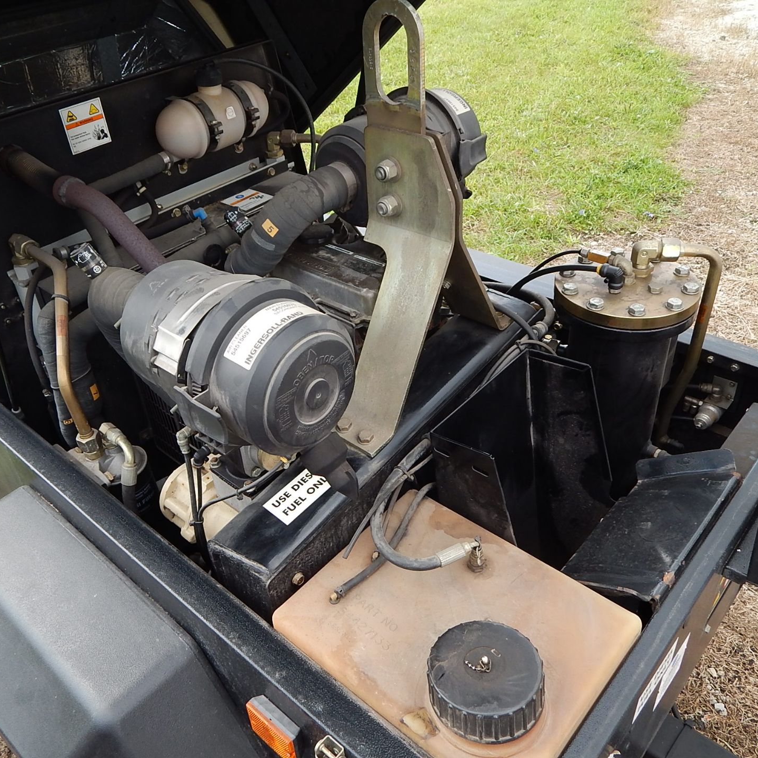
Could you estimate how far the air filter canister at (239, 356) is from the camera (m)? Round it. Answer in a sentence.
Answer:
The distance between the camera and the air filter canister at (239, 356) comes out to 1.1 metres.
Depth to the spot at pixel (314, 602), please. In m, please. Round it. Answer in a sentence.
Answer:
The picture puts the spot at pixel (314, 602) at a depth of 1.3 metres.
Find the distance between the spot at pixel (346, 501) and the air filter canister at (239, 356). In m, please. Round it. Answer in a sentence.
Answer:
Taking depth into account, the spot at pixel (346, 501) and the air filter canister at (239, 356) are 0.3 metres apart.
Is distance camera to the spot at pixel (346, 501) smaller than 3 metres? Yes or no?
Answer:
Yes
Depth reading at the spot at pixel (338, 626) (m)? Round it. Answer in a sentence.
Answer:
Relative to the camera, the spot at pixel (338, 626) sits at a depth of 1.2 metres.
Camera-to-spot at pixel (516, 416) range (m)? Round it. Answer in a sentence.
Answer:
Relative to the camera, the spot at pixel (516, 416) sits at a depth of 1.5 metres.
